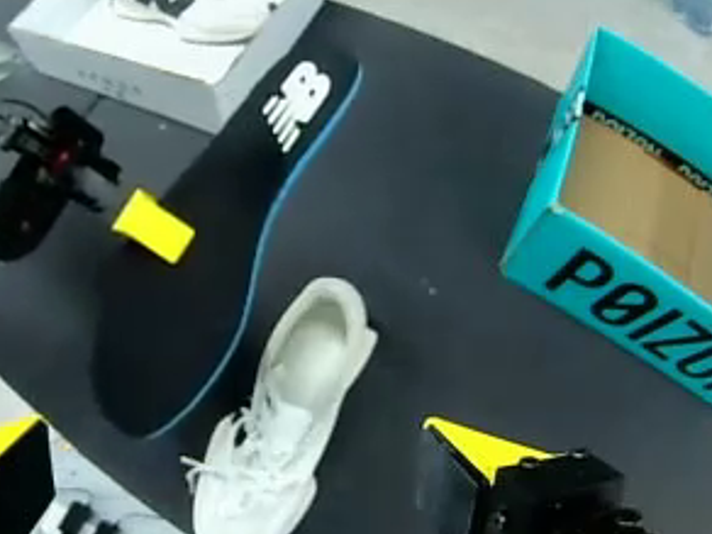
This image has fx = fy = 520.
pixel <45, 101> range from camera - 63.8 cm
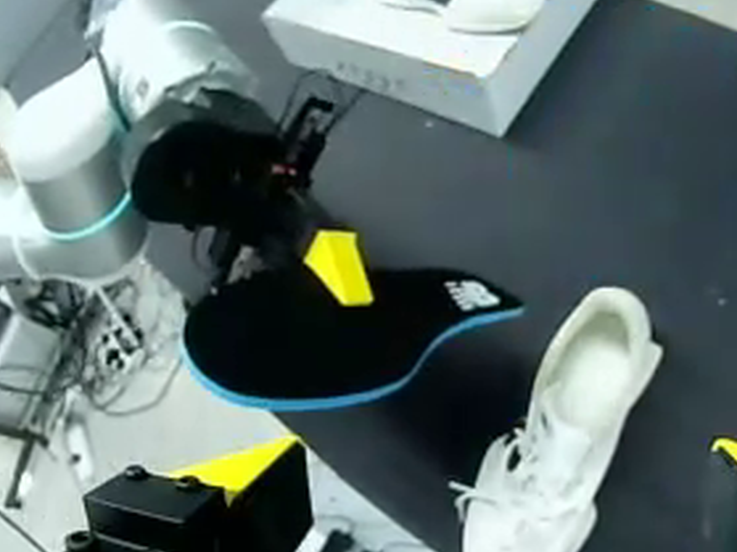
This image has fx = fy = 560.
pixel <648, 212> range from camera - 52.3 cm
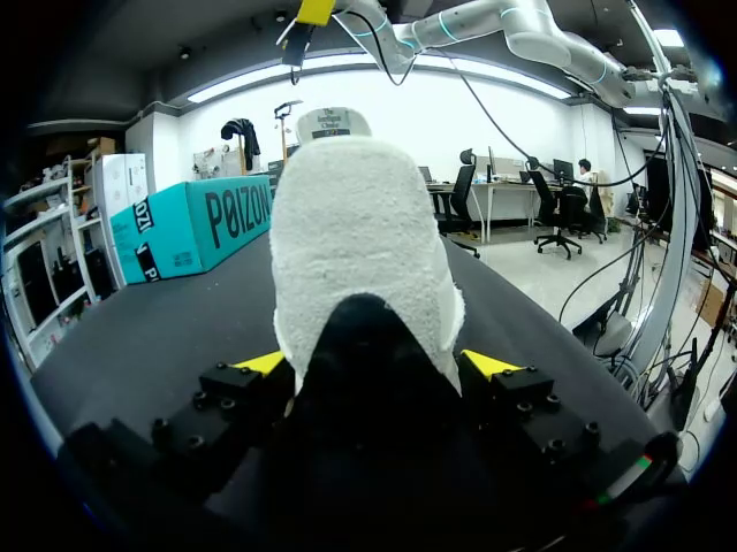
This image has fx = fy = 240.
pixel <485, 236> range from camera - 294.0 cm
